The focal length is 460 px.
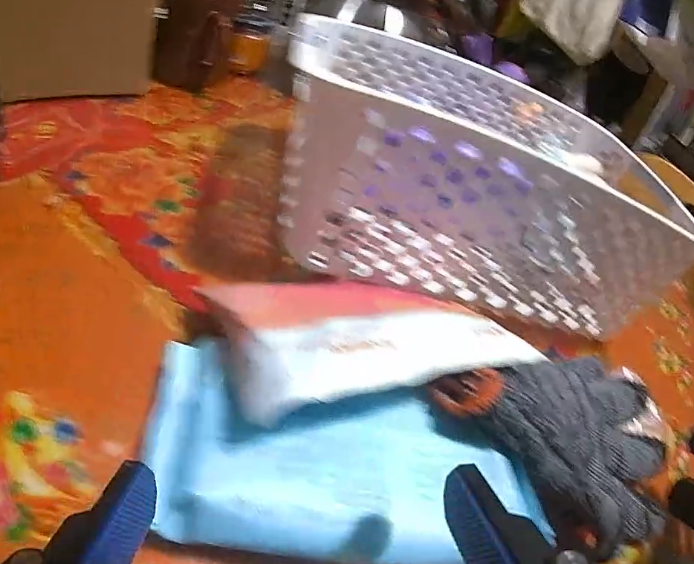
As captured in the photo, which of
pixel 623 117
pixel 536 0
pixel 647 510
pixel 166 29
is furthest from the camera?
pixel 623 117

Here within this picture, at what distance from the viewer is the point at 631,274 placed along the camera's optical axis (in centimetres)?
25.7

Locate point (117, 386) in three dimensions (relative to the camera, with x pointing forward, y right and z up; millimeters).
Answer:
(185, -104, -45)

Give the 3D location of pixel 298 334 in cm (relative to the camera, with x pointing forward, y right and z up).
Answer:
(15.9, -1.7, -1.8)

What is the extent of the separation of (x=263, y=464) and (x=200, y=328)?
106 mm

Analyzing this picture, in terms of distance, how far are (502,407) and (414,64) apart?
305 millimetres

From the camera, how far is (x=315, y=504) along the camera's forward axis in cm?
13.3

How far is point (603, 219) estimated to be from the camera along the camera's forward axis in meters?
0.22

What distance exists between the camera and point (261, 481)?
0.13 m

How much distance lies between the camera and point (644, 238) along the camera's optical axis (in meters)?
0.23

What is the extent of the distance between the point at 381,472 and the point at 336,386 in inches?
1.51

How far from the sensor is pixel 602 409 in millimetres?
233

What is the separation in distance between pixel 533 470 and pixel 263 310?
131 millimetres

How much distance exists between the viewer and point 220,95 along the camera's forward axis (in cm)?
46.0

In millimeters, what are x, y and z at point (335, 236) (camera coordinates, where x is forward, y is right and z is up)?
(244, -6, 24)

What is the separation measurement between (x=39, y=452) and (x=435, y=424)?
16.6 cm

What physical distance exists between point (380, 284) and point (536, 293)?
0.331ft

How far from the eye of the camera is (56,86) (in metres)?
0.36

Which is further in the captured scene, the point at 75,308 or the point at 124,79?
the point at 124,79

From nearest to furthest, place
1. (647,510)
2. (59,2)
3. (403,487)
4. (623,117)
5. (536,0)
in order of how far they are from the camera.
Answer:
(403,487), (647,510), (59,2), (536,0), (623,117)

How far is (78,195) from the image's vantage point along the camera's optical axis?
27.3cm

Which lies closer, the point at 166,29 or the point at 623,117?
the point at 166,29

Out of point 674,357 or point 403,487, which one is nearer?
point 403,487
